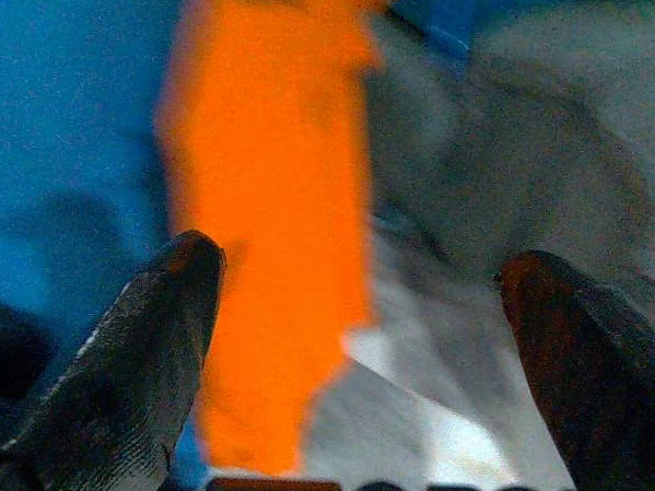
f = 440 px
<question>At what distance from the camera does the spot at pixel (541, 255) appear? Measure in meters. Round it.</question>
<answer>0.09m</answer>
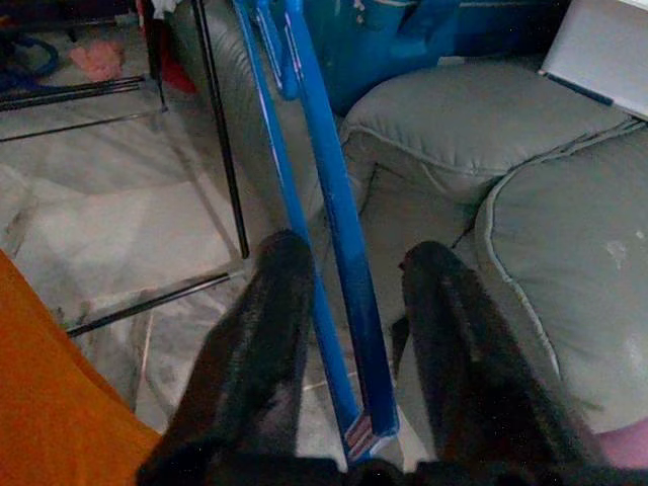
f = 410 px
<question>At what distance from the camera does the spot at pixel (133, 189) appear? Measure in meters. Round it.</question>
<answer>1.05m</answer>
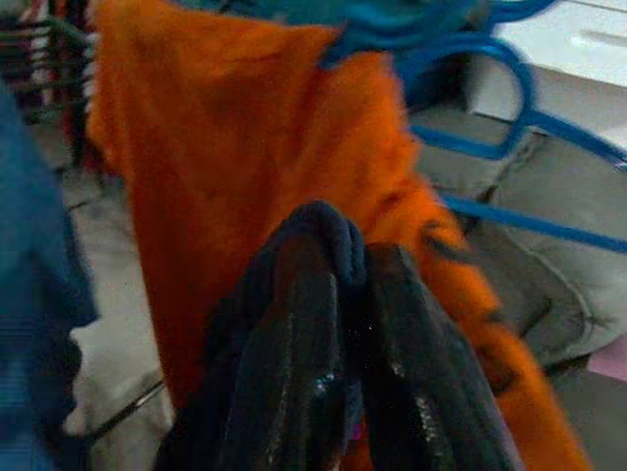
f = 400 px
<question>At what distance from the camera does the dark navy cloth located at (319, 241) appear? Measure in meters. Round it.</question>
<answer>0.08m</answer>
